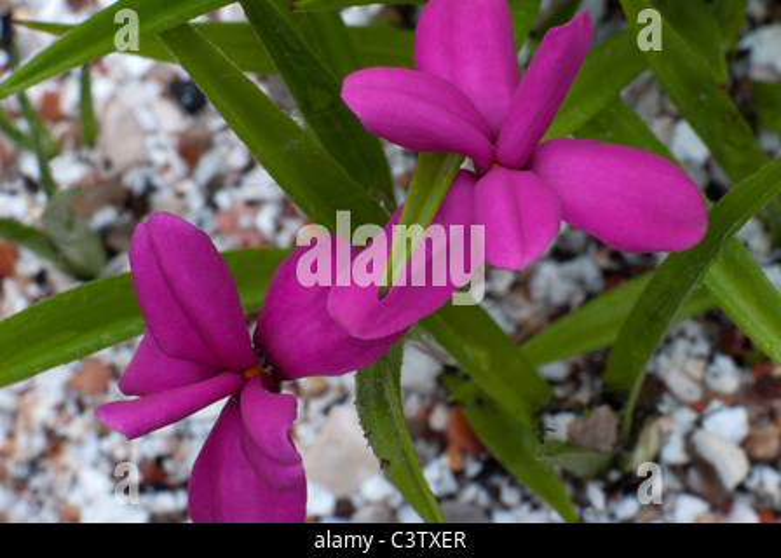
Q1. How far does the narrow green leaf near (325, 204) lie from the point of view of this shot? No need to be exact.
A1. 11 cm

Q2. Need the farther of pixel (515, 208) and pixel (574, 276) from the camera.
A2. pixel (574, 276)

Q3. i need the depth for pixel (691, 81)
No need to be exact.
A3. 13 cm

Q4. Let me know the depth of pixel (304, 147). No need to be exact.
A4. 11 cm

Q5. I'm wondering how far the narrow green leaf near (325, 204) is from pixel (515, 208). No need to be exact.
A5. 3 cm

Q6. Give an estimate of the distance between pixel (691, 81) and pixel (304, 147). No need to be exact.
A6. 4 cm

